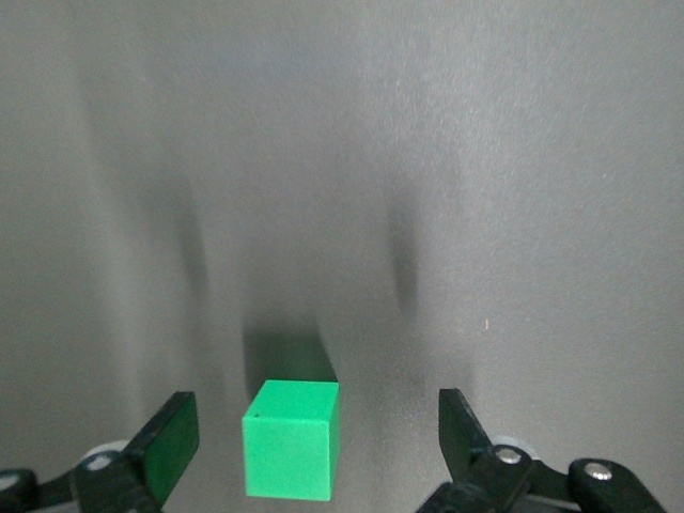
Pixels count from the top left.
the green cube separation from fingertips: 14 mm
